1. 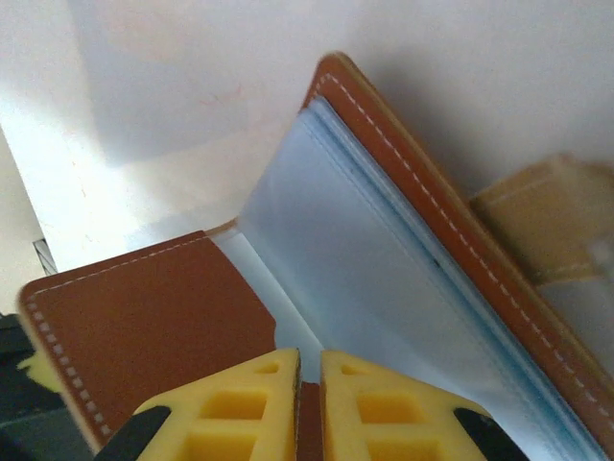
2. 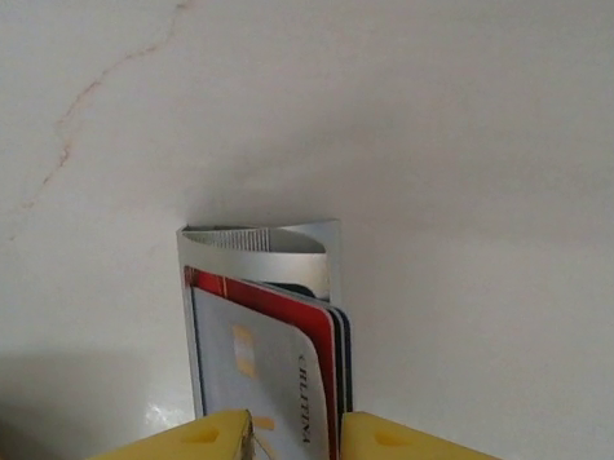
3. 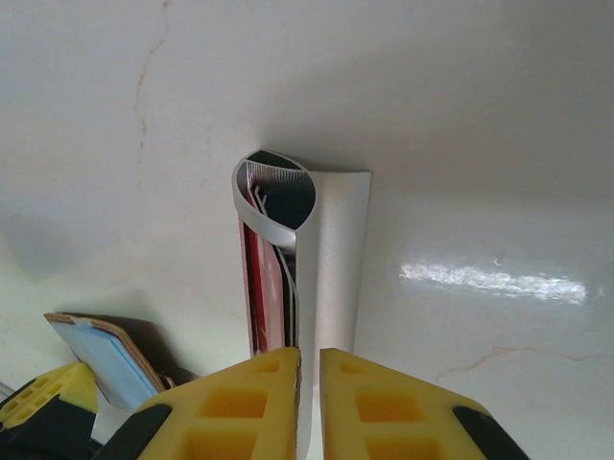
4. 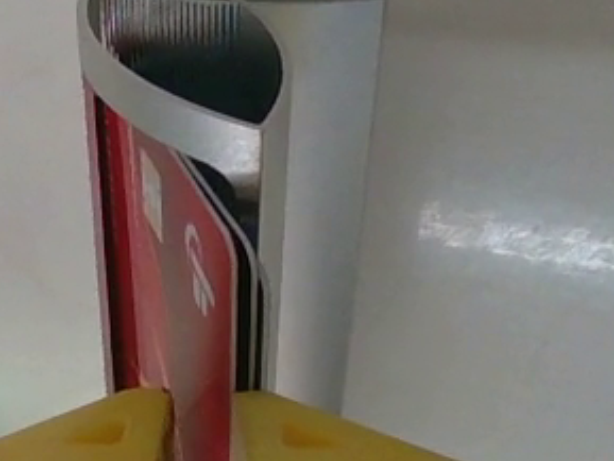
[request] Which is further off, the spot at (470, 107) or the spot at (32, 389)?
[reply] the spot at (32, 389)
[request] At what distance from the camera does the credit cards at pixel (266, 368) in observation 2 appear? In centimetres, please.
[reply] 10.4cm
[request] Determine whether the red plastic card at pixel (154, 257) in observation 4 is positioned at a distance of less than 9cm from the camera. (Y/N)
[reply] N
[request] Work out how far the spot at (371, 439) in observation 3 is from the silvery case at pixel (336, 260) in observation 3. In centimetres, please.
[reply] 7.7cm
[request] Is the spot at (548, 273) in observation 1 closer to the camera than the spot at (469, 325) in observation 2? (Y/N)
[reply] Y
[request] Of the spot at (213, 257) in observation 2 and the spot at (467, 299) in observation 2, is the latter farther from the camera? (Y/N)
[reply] Y
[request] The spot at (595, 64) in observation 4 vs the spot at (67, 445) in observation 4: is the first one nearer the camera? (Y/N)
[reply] N
